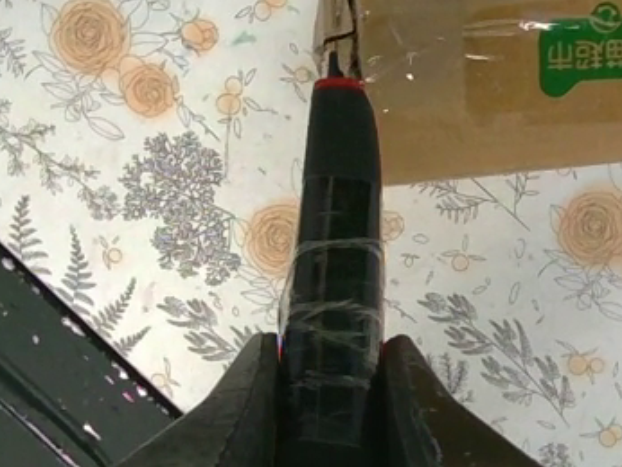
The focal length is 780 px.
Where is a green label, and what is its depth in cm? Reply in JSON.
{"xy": [606, 44], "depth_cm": 23.8}
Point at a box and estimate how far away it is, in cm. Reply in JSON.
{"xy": [554, 78], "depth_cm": 23.9}
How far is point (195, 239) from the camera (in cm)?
42.3
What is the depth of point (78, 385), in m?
0.430
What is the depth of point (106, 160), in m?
0.415
